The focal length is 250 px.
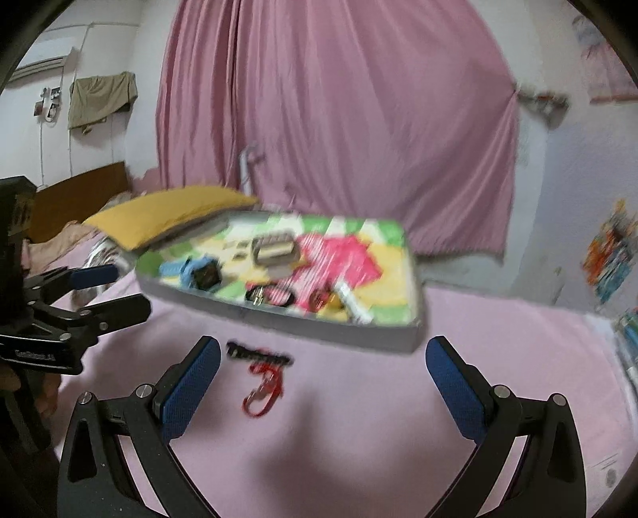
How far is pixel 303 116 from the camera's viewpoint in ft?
3.829

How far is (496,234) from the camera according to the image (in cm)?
108.6

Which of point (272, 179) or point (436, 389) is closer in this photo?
point (436, 389)

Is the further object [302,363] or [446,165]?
[446,165]

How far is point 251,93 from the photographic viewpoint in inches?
46.71

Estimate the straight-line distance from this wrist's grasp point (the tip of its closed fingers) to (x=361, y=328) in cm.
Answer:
7.5

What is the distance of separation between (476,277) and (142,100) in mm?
3129

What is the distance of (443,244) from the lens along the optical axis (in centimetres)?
122.6

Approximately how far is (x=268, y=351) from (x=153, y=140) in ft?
7.675

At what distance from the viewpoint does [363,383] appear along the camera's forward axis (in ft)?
0.598

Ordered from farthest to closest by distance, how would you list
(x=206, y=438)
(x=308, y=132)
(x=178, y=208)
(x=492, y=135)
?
1. (x=308, y=132)
2. (x=492, y=135)
3. (x=178, y=208)
4. (x=206, y=438)

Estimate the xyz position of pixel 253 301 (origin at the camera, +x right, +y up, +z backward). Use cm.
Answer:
(-7.4, -3.6, -26.2)

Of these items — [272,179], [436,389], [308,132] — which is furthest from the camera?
[272,179]

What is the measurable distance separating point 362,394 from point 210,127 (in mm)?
1729

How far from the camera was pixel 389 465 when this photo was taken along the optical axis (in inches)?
4.67

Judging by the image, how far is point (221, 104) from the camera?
1238 millimetres

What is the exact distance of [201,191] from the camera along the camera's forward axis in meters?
0.816

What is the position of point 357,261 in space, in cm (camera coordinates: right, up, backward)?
(5.5, 1.1, -36.2)

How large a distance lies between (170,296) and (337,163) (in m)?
1.193

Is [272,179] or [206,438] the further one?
[272,179]

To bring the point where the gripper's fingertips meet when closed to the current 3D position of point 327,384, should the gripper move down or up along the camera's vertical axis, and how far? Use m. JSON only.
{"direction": "down", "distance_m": 0.057}

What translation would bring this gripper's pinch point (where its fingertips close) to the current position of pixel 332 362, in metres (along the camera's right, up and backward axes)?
(0.009, -0.045, -0.073)

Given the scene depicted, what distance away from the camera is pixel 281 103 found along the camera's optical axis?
115.5cm

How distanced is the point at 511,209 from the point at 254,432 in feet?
4.814

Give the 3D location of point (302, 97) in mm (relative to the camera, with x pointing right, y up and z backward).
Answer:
(-104, 943, -1110)

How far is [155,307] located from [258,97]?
1453mm

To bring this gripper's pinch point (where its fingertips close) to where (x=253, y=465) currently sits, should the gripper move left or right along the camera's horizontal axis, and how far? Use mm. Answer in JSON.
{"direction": "left", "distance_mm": 45}
